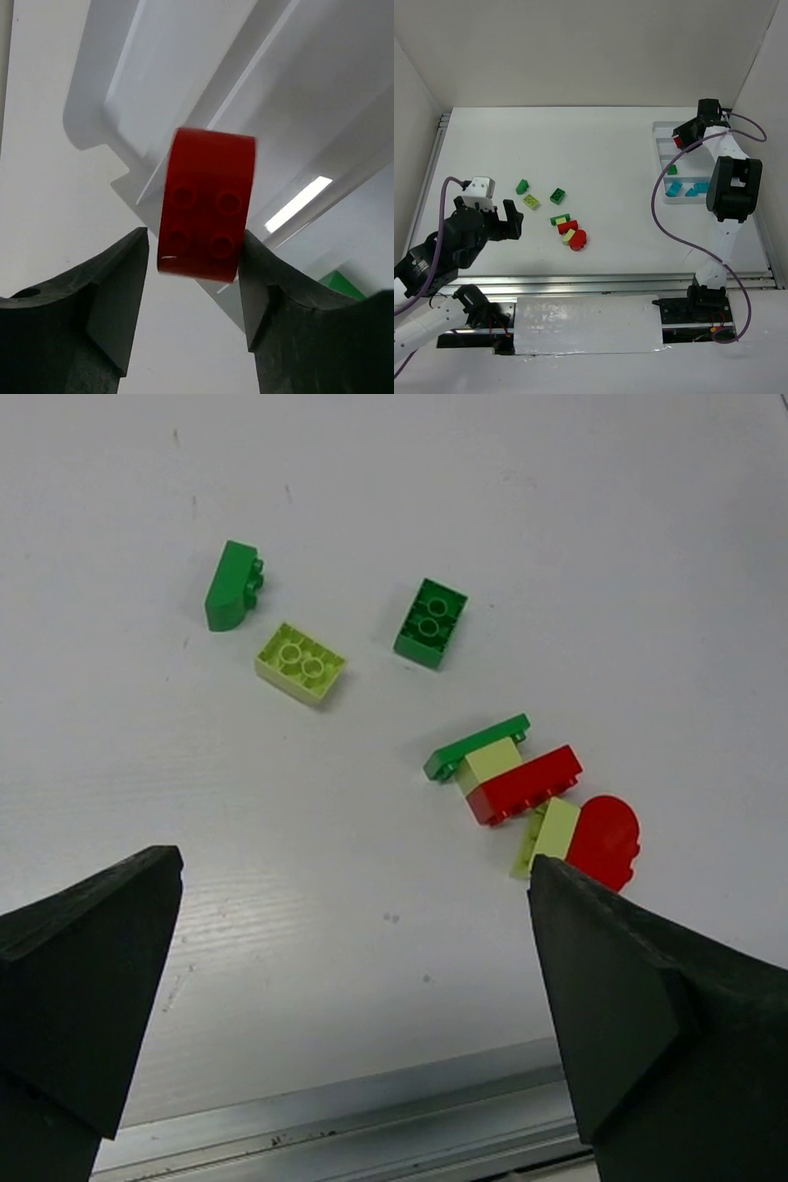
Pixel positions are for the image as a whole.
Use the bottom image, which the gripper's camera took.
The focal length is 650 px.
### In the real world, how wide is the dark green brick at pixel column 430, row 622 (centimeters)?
approx. 3.2 centimeters

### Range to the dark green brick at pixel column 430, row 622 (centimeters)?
approx. 40.8 centimeters

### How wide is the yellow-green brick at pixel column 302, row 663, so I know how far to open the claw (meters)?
approx. 0.048 meters

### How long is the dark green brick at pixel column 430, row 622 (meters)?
approx. 0.054 meters

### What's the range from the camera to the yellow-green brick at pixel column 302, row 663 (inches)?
approx. 15.4 inches

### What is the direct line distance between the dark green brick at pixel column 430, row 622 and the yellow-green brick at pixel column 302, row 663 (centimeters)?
approx. 8.7 centimeters

